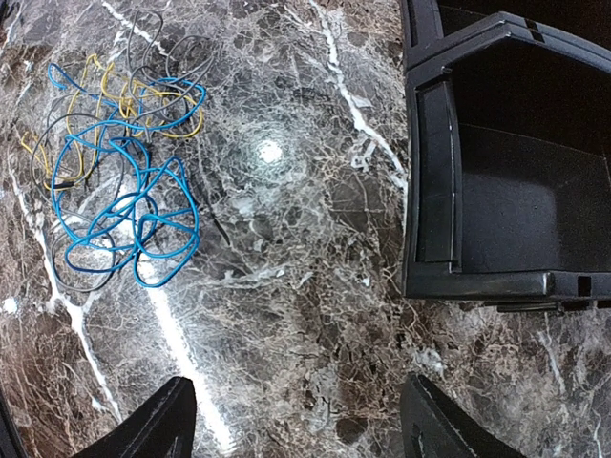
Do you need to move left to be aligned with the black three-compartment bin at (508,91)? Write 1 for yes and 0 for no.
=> 0
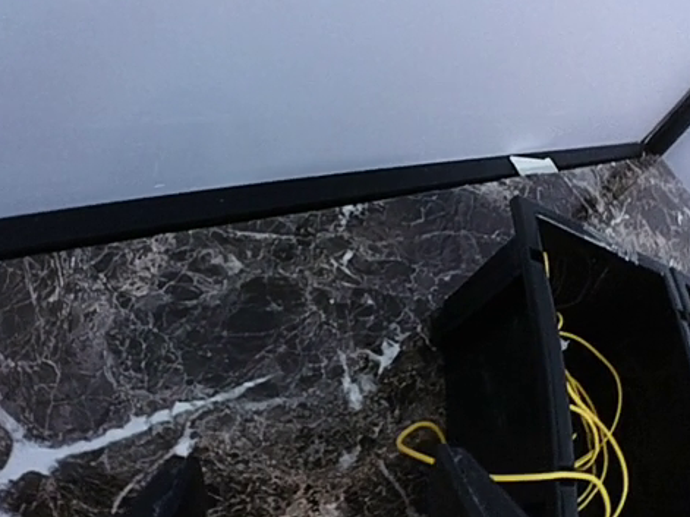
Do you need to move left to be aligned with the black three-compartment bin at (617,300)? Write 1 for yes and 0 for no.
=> 0
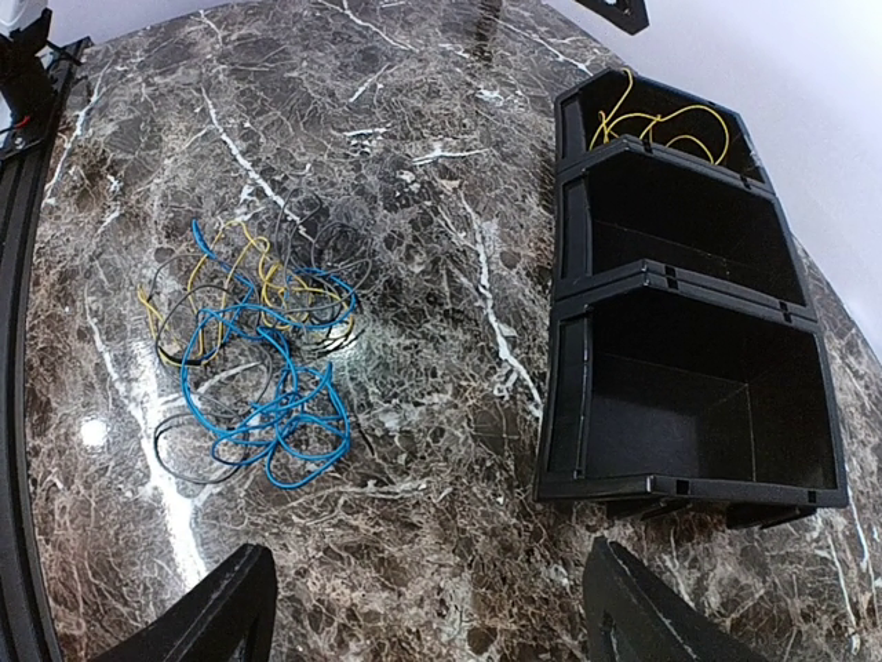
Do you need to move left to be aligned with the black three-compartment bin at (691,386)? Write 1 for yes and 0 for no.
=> 0
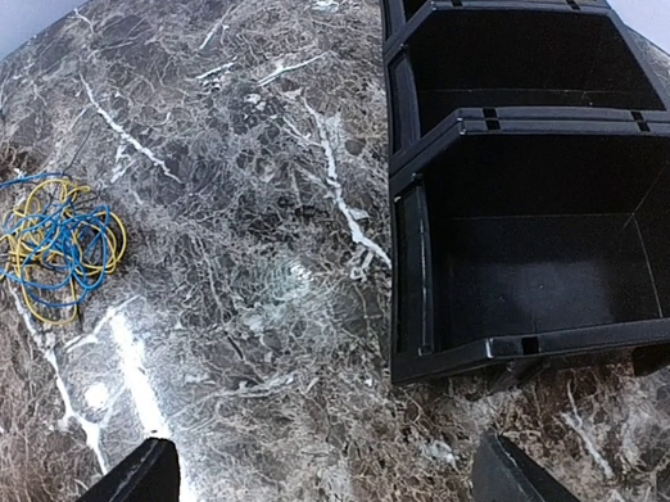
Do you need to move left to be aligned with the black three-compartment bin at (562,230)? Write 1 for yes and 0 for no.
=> 0
